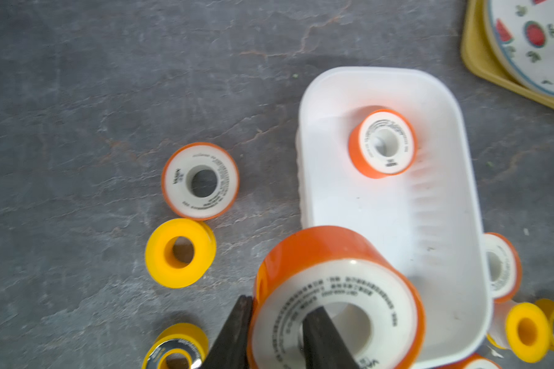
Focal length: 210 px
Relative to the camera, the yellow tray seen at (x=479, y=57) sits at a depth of 28.4 cm.
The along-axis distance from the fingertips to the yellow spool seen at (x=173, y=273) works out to 7.0 cm.
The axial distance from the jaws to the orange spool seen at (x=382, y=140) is 16.7 cm.
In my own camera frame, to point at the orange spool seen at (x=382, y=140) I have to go up.
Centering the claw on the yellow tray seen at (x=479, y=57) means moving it 27.8 cm to the right and 11.0 cm up.
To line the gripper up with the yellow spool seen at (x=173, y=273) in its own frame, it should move 9.3 cm to the left and 6.0 cm down.
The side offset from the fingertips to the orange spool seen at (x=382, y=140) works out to 11.9 cm to the right.
